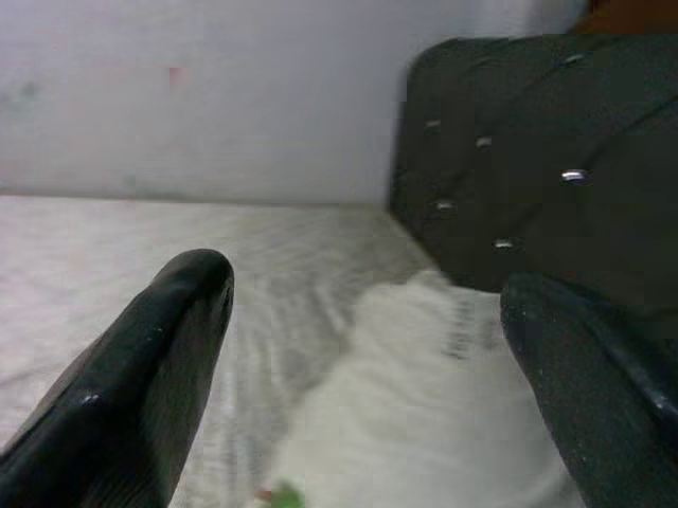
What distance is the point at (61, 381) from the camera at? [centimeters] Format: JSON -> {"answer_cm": 6.0}
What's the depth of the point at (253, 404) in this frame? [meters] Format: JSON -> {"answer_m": 0.642}
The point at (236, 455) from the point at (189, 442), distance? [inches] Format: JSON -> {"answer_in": 21.4}
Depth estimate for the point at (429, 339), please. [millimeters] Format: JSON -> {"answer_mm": 563}
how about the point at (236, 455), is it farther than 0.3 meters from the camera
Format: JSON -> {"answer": true}
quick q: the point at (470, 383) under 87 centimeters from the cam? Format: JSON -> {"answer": true}
